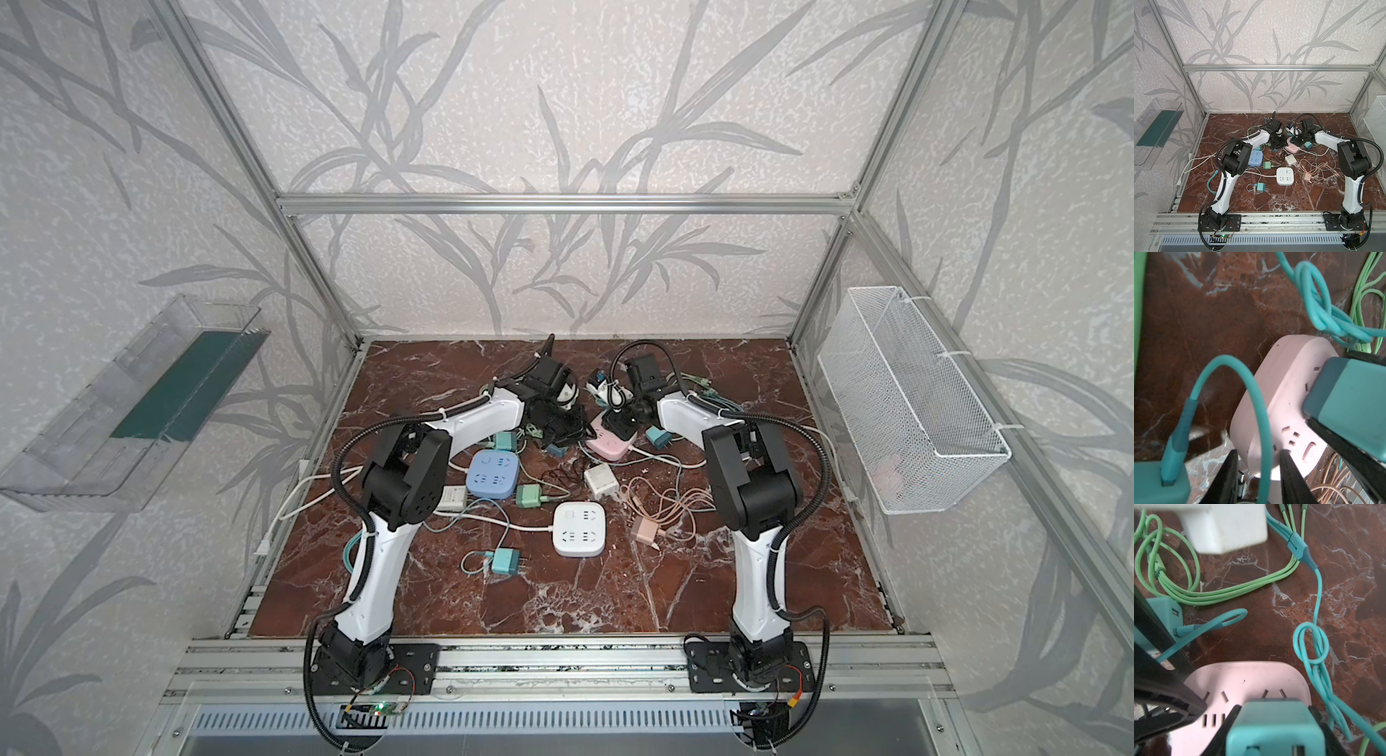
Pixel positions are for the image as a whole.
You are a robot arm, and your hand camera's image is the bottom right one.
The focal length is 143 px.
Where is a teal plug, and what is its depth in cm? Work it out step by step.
Position in the image: (1275, 726)
Edges: (1230, 727), (1320, 727)
Size in the image = 1320 - 1230 = 90 px
Physical size ≈ 3.8 cm
Distance from the camera = focal length * physical size / size in the image = 143 * 3.8 / 90 = 6.0 cm
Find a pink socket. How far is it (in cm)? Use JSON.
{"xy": [1246, 678], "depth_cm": 10.4}
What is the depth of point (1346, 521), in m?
0.173
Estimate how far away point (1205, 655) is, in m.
0.136
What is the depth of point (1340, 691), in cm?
13.8
